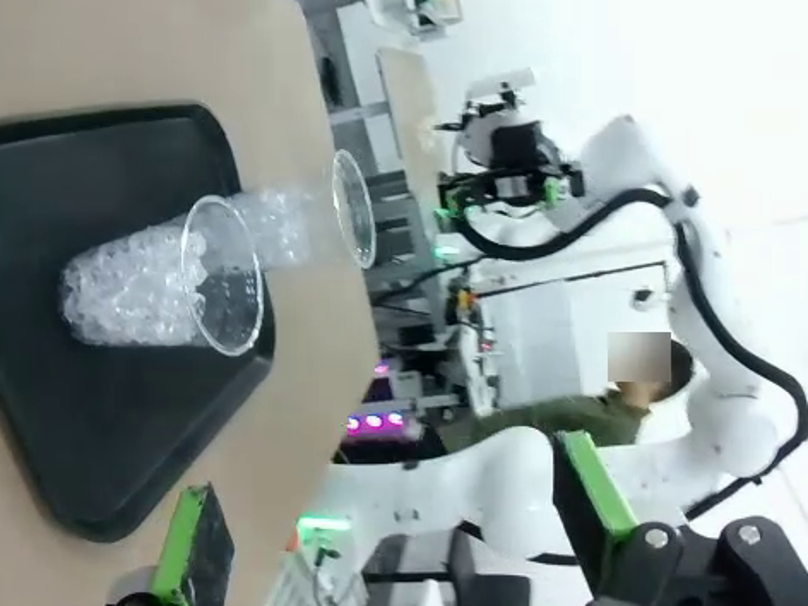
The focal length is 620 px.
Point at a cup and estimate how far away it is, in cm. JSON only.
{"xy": [177, 281], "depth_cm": 31.7}
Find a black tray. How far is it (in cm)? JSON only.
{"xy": [108, 421], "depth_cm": 37.9}
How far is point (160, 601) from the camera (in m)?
0.095
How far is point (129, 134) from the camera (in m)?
0.444
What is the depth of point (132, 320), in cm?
33.5
